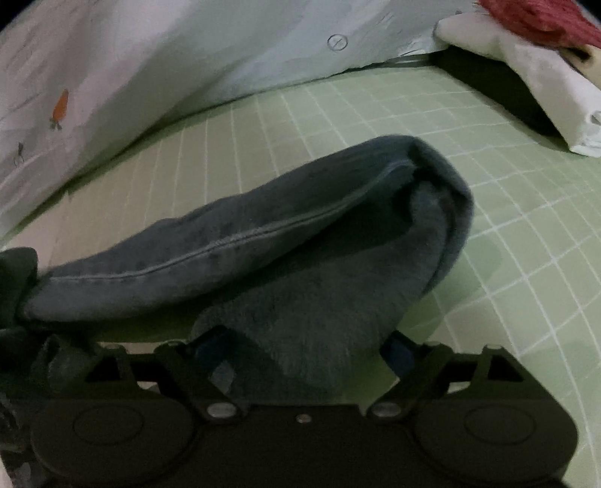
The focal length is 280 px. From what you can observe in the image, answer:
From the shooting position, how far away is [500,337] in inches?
5.47

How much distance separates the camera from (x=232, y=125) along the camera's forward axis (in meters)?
0.324

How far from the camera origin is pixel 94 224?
0.924ft

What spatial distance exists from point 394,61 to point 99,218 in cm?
50.2

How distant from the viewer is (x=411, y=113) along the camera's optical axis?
28.2cm

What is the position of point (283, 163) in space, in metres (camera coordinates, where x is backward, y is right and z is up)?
(-0.261, -0.022, 0.096)

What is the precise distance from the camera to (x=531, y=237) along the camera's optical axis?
0.552 feet

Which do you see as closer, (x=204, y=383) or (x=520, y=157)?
(x=204, y=383)

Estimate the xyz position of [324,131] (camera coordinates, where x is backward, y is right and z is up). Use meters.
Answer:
(-0.282, 0.021, 0.142)

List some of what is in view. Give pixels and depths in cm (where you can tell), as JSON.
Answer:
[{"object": "red garment", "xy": [536, 18]}, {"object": "mat", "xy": [488, 188], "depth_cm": 20.2}, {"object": "jeans", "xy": [262, 218]}, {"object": "sheet", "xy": [150, 55], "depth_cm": 23.5}, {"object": "folded white cloth", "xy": [545, 86]}]

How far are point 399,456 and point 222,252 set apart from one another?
4.94 inches

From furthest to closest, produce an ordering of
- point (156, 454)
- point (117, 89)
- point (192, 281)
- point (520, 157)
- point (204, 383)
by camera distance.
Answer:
point (117, 89) → point (520, 157) → point (192, 281) → point (204, 383) → point (156, 454)

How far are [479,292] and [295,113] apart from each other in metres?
0.287

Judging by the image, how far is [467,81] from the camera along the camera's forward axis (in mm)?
318

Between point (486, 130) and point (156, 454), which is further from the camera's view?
point (486, 130)

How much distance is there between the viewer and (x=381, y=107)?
0.973 ft

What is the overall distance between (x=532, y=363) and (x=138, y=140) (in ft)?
1.774

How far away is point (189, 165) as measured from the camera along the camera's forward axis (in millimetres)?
293
